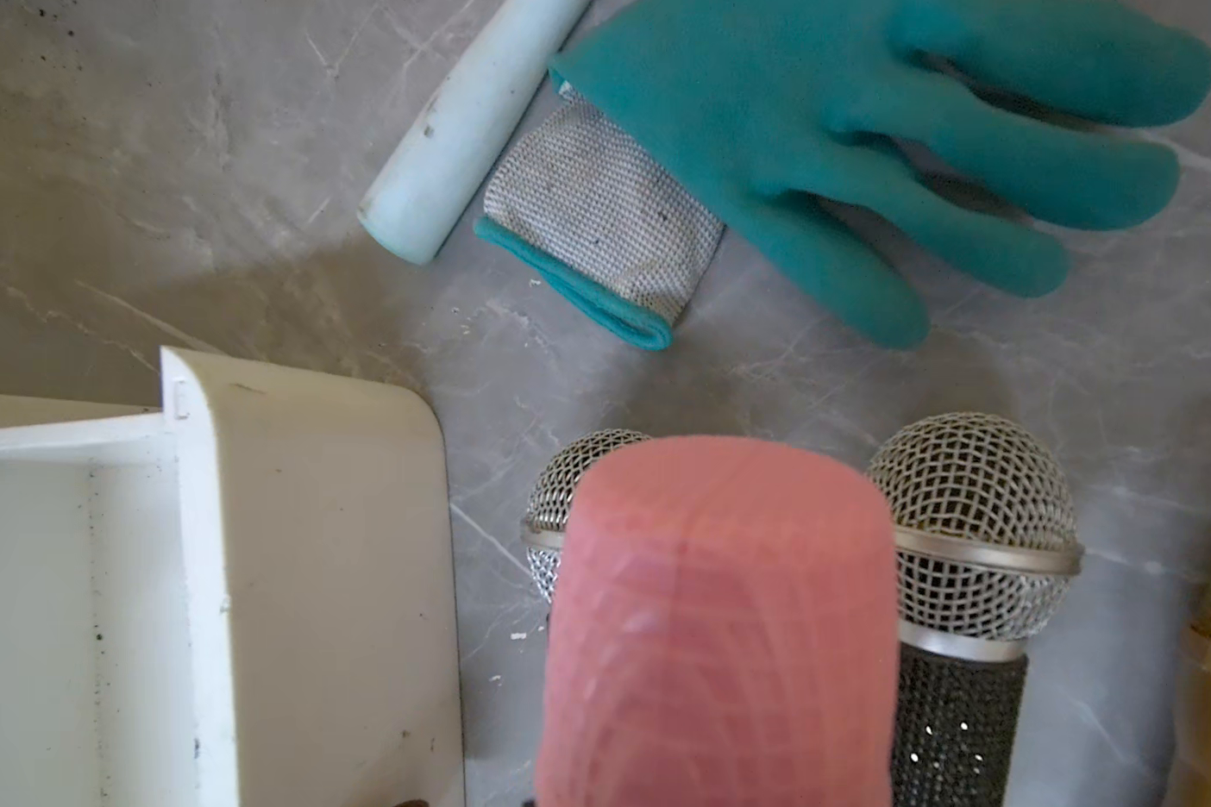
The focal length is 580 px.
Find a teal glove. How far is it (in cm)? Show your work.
Pixel: (839, 138)
Opposite edges: (584, 99), (1168, 203)
Size in the image = sqrt((1168 - 584)**2 + (203 - 99)**2) = 593 px
Actual size ~ 14.9 cm
Distance from the camera = focal length * actual size / size in the image = 580 * 14.9 / 593 = 14.6 cm
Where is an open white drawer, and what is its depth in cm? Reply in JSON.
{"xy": [33, 629], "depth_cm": 22.6}
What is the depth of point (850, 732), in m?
0.068
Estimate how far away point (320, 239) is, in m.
0.227
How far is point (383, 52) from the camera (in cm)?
21.8
